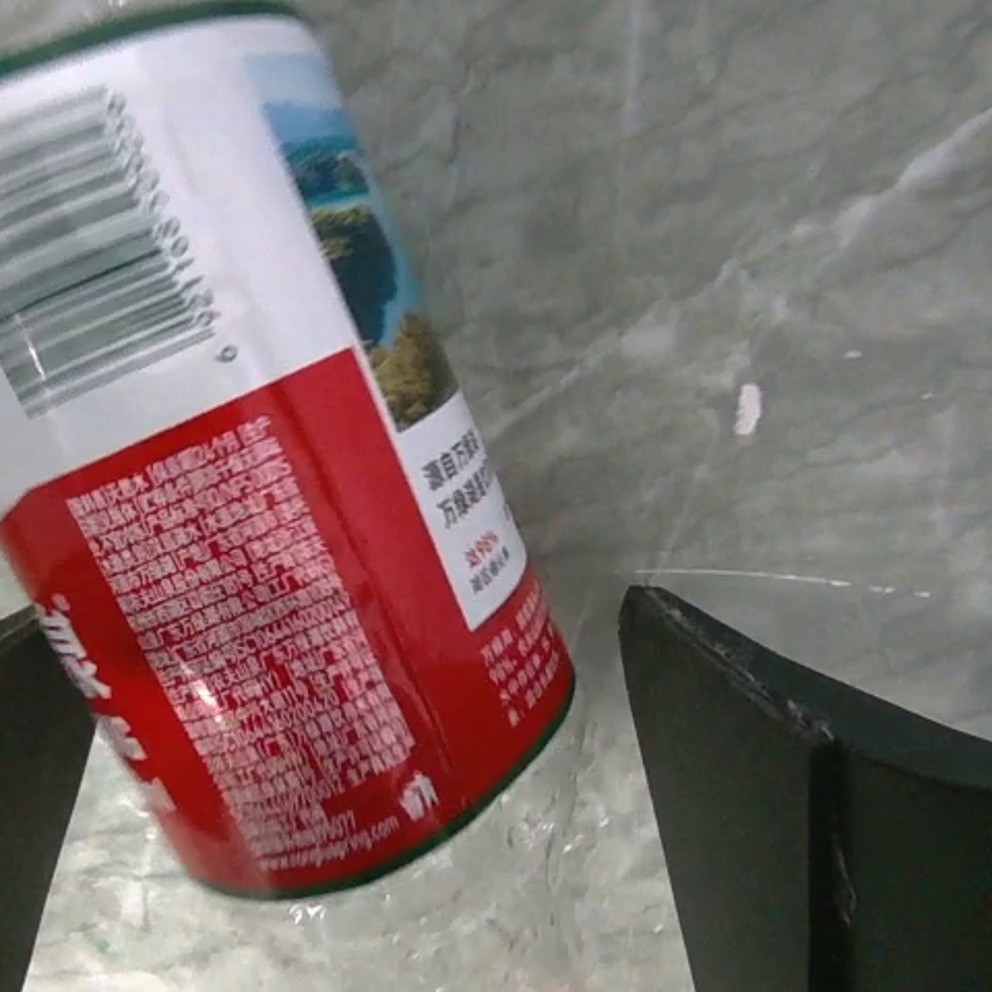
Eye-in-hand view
what's the side-to-side gap from the fingers to the red-and-white label at pixel (114, 238)
A. right 0.9 inches
B. left 0.9 inches
=> B
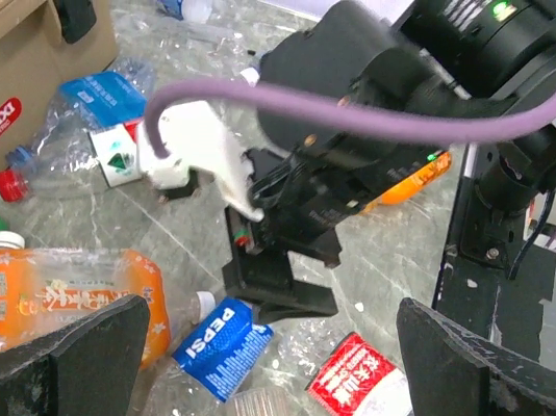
what's the side-to-side gap from the fingers to the cap at pixel (9, 179)
A. left 11.0 inches
B. right 11.0 inches
=> A
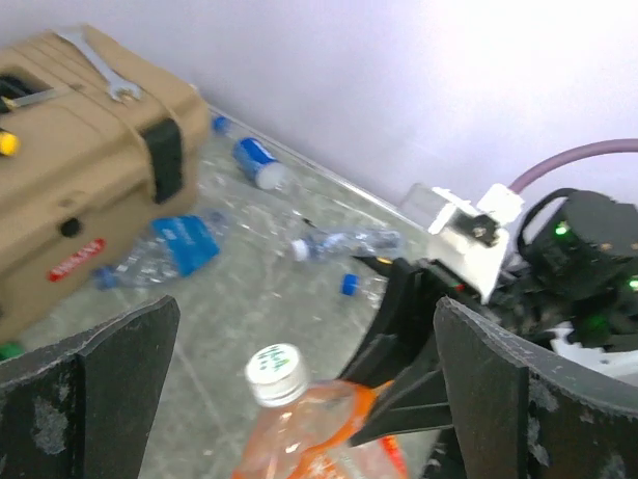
what's the side-to-side gap from the fingers to the tan toolbox at pixel (4, 225)
A. left 11.7 inches
B. right 11.7 inches
=> A
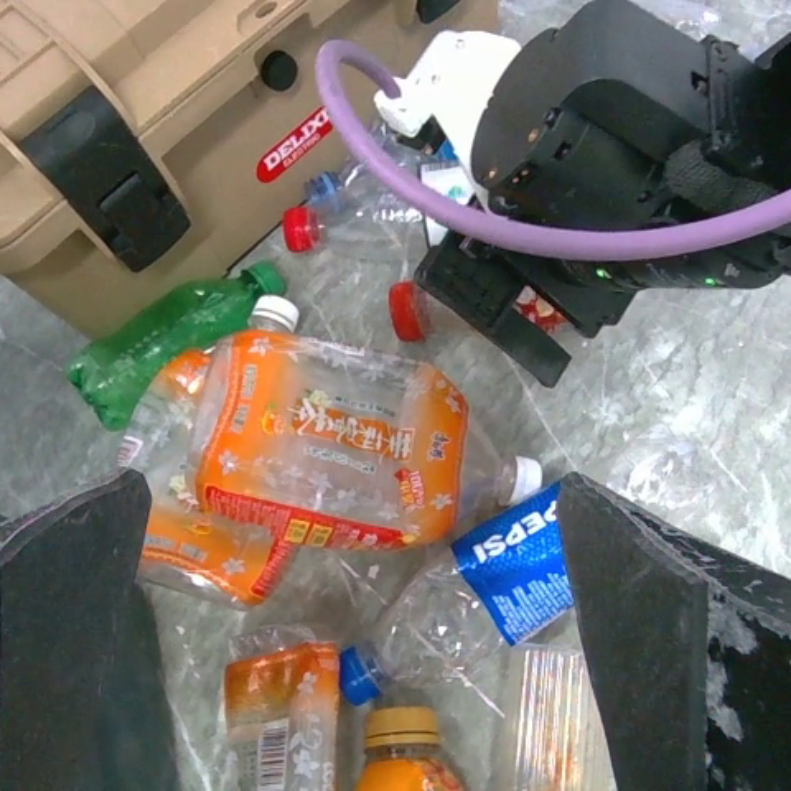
what's the side-to-side gap from the fingers to the yellow cap at pixel (407, 724)
A. right 0.8 inches
B. left 0.8 inches
=> A
